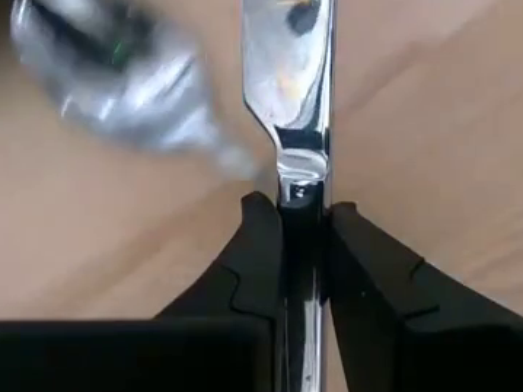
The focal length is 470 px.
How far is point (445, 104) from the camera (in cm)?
13.5
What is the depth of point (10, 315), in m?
0.137
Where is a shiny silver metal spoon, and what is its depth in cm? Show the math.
Position in the image: (112, 60)
Opposite edges: (110, 138), (168, 20)
Size in pixels = sqrt((168 - 110)**2 + (138 - 20)**2) = 131 px
Physical size ~ 3.7 cm
Distance from the camera = focal length * physical size / size in pixels = 470 * 3.7 / 131 = 13.3 cm
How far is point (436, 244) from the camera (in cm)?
13.4
